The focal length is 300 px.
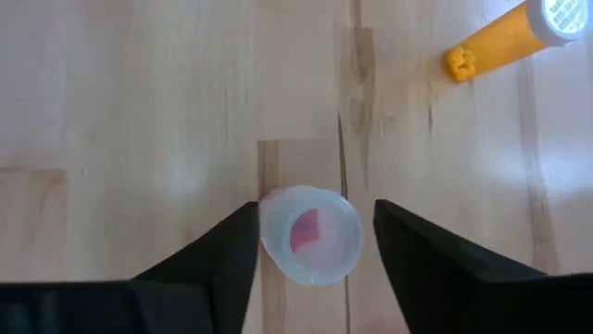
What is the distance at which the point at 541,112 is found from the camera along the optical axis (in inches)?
7.29

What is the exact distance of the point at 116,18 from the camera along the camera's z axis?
142mm

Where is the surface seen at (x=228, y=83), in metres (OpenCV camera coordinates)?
(-0.033, -0.041, 0.150)

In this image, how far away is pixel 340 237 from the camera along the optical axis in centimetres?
13.0

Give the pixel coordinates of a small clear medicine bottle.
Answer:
[310,235]

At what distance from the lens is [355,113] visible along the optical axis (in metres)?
0.162

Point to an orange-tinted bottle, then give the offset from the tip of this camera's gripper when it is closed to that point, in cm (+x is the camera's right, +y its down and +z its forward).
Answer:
(505,38), offset (8.5, -7.6, 2.7)

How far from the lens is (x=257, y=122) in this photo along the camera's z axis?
0.497ft

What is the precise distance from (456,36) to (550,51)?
0.068m

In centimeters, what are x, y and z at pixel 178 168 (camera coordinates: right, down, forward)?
(-5.5, 0.2, 14.3)

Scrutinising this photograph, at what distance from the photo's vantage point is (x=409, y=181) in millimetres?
165

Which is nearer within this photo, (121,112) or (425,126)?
(121,112)

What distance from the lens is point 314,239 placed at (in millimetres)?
129

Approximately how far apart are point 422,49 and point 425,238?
0.135 meters

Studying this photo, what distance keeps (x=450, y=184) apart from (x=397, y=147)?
38 mm

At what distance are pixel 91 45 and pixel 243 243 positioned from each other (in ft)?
0.414

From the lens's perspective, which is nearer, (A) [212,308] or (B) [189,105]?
(A) [212,308]

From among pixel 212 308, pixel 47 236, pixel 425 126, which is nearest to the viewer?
pixel 212 308

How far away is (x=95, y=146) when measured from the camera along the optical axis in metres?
0.137
